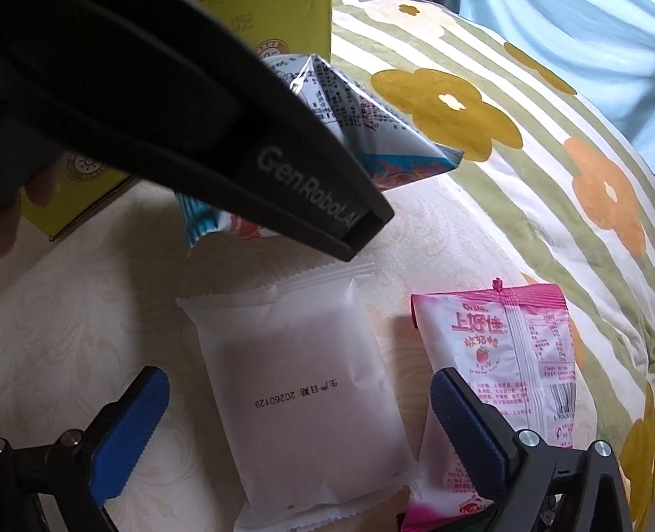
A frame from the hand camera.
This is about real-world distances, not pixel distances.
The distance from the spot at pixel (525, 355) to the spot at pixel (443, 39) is 84.0 cm.
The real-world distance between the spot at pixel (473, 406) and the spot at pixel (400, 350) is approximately 5.6 cm.
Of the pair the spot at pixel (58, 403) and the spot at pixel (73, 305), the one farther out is the spot at pixel (73, 305).
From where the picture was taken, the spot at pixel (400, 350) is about 13.6 cm away.
